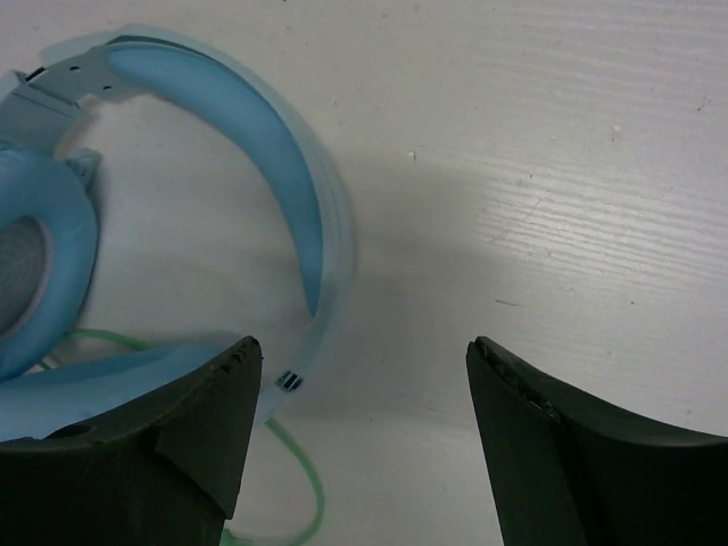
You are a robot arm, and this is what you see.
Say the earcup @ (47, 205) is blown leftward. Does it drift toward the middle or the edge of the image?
The edge

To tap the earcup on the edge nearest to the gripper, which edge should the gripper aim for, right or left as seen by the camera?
Right

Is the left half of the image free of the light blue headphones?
No

